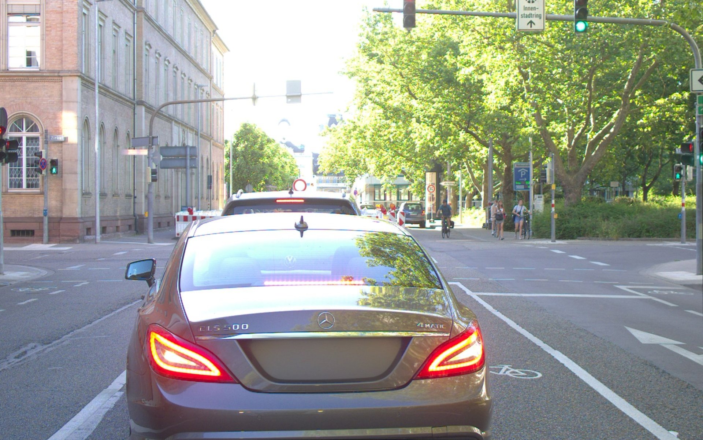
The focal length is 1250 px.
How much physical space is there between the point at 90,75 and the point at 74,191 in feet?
13.5

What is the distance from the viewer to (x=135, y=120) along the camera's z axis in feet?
177

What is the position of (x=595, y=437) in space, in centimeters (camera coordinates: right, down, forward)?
(162, 144, 824)

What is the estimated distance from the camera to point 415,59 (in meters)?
71.0

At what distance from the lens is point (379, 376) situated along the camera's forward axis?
5.74 m

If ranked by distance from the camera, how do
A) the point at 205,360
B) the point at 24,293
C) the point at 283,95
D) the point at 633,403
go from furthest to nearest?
1. the point at 283,95
2. the point at 24,293
3. the point at 633,403
4. the point at 205,360

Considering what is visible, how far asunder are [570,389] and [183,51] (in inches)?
2303

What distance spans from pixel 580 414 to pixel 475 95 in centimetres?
5756

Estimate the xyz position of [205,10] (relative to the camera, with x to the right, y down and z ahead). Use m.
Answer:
(-8.80, -12.42, 76.73)

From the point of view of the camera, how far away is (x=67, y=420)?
29.3 ft

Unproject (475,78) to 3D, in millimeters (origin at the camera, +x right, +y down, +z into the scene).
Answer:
(5715, -6122, 56550)

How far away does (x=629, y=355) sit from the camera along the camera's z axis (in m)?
12.7

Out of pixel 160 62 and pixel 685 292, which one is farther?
pixel 160 62

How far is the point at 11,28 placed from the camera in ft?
145

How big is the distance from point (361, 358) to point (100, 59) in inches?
1678

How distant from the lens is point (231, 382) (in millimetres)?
5693

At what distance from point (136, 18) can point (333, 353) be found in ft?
165

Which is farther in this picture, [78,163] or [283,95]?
[283,95]

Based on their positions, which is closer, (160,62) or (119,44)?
(119,44)

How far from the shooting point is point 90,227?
4427cm

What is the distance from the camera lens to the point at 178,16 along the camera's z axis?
216ft

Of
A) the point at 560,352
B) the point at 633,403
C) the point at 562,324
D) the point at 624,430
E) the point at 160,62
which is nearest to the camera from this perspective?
the point at 624,430

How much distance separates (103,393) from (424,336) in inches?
198
